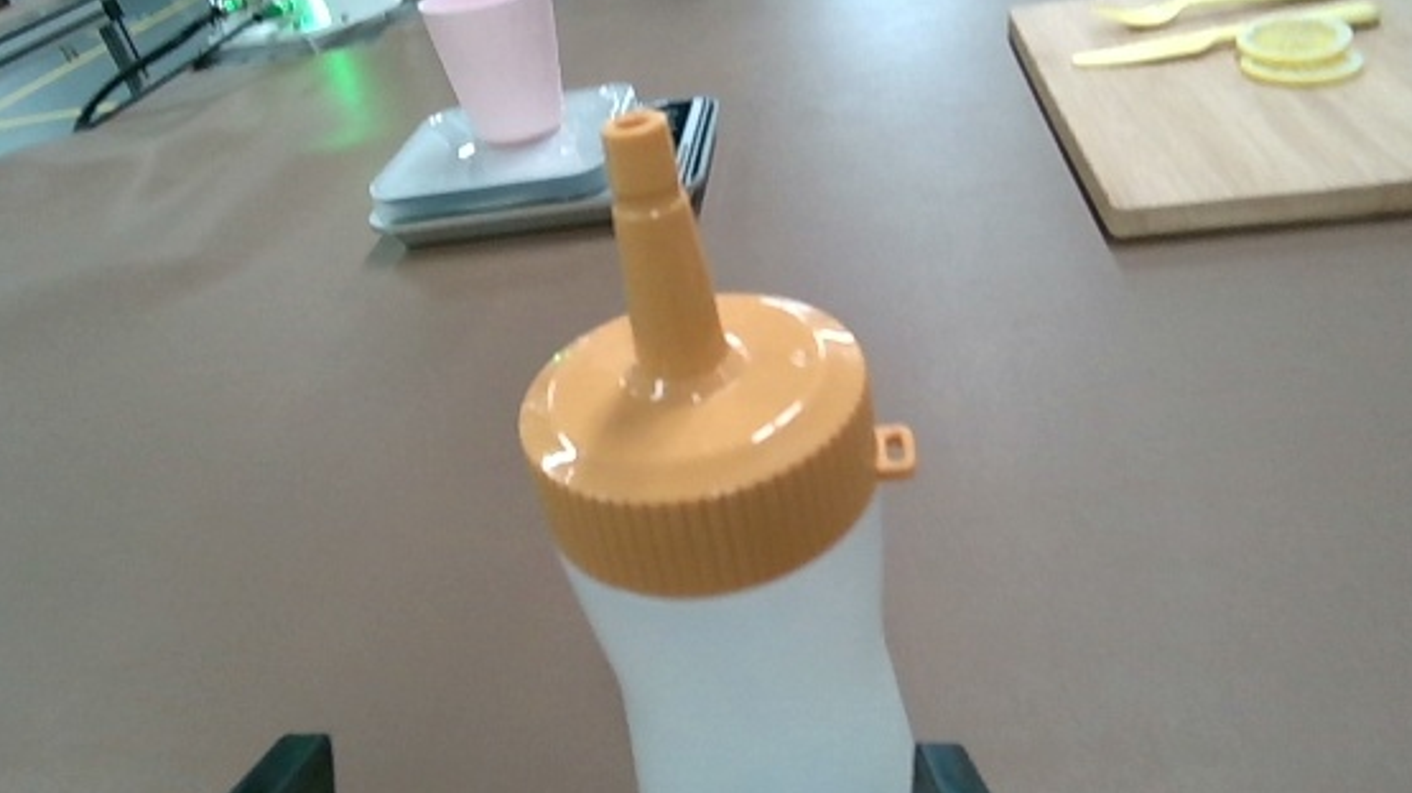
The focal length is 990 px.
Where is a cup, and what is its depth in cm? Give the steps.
Pixel: (490, 21)
Edges: (444, 68), (557, 49)
Apparent span = sqrt((557 - 444)**2 + (68 - 49)**2) = 115 px
Real span ~ 6.6 cm
Depth = focal length * real span / apparent span = 990 * 6.6 / 115 = 56.8 cm
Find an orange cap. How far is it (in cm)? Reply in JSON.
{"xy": [704, 447], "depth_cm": 13.0}
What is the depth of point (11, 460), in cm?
47.5
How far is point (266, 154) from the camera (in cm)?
79.4
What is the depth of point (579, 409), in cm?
14.4
